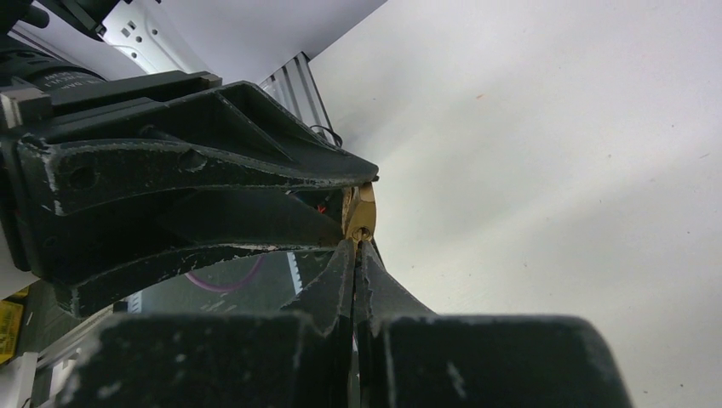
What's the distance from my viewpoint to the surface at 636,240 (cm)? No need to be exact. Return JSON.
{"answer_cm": 33}

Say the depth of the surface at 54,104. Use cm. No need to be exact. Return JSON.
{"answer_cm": 12}

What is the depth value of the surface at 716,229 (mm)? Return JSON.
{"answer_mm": 307}

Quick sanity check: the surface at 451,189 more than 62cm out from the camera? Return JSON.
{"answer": false}

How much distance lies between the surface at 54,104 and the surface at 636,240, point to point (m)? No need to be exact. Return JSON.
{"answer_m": 0.42}

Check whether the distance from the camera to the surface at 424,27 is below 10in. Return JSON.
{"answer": false}

